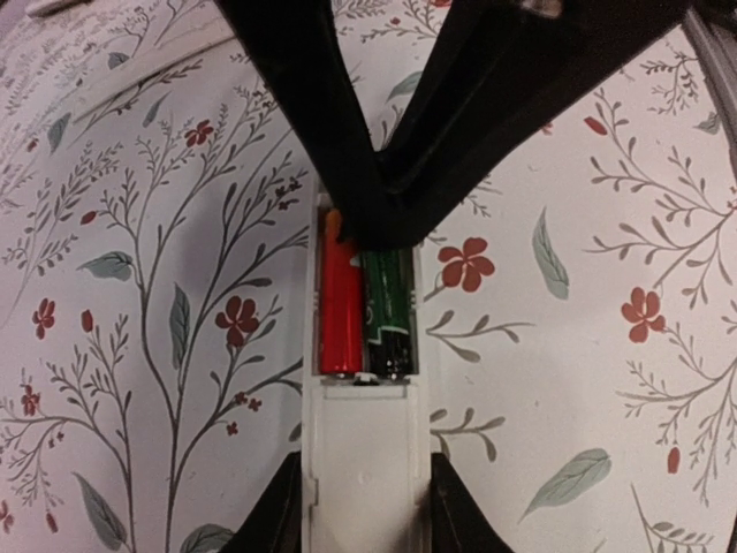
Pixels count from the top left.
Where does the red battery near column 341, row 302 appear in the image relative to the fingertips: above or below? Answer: above
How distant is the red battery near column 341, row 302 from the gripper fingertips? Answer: 4.5 cm
